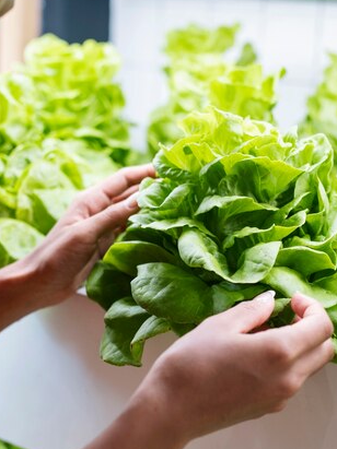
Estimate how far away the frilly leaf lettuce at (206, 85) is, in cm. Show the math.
Opposite edges: (163, 71), (284, 71)
True span ~ 21.9 cm
Apparent span = 284 - 163 = 121 px
Focal length ~ 830 px
Depth = focal length * true span / apparent span = 830 * 21.9 / 121 = 150.2 cm
